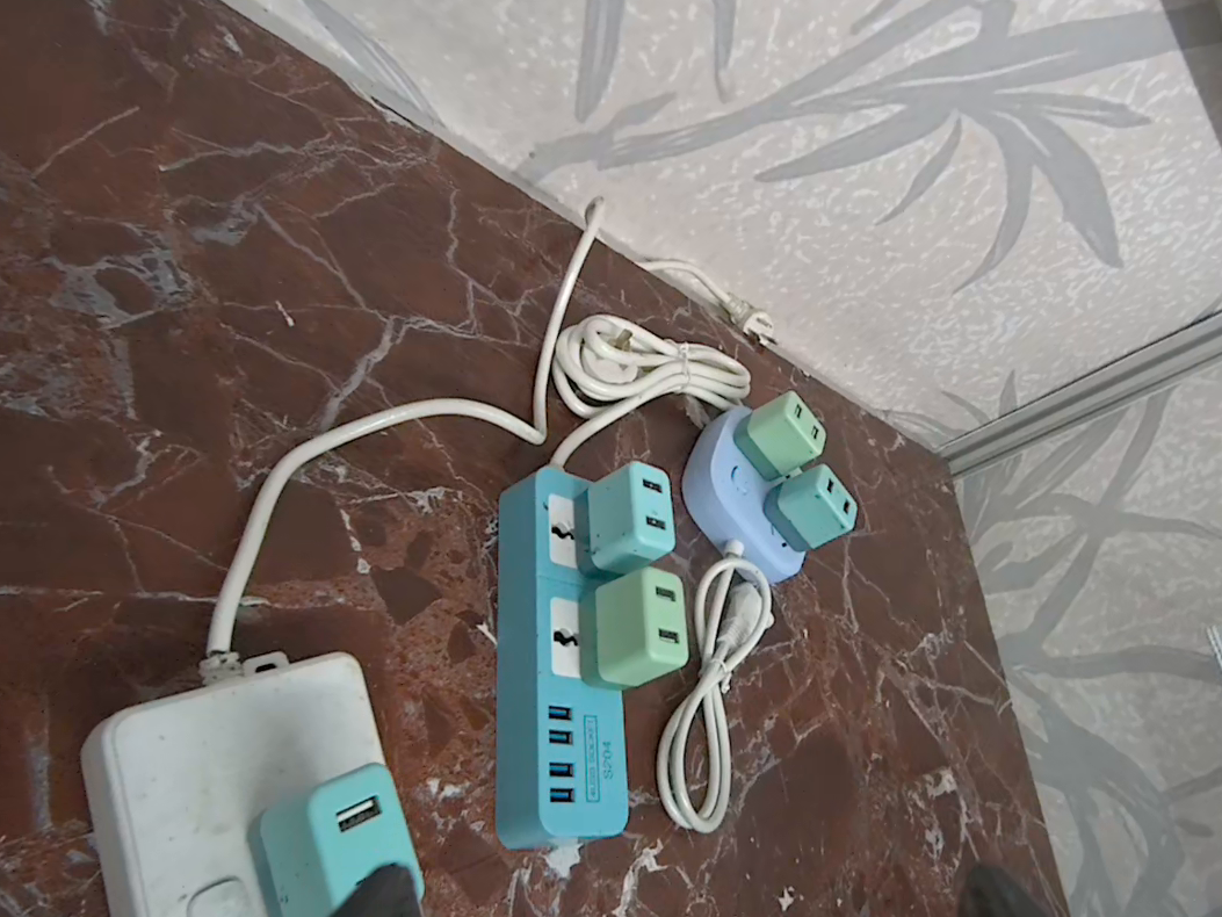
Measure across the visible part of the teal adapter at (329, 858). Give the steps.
Real size ~ 4.5 cm
Opposite edges: (261, 889), (405, 825)
Size in the image = sqrt((405 - 261)**2 + (889 - 825)**2) = 158 px
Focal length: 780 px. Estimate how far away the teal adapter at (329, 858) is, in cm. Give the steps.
Depth = focal length * real size / size in the image = 780 * 4.5 / 158 = 22.2 cm
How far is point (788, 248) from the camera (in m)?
0.639
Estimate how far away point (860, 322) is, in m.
0.731
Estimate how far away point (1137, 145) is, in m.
0.592
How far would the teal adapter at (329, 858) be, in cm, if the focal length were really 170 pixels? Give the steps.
Depth = focal length * real size / size in the image = 170 * 4.5 / 158 = 4.8 cm
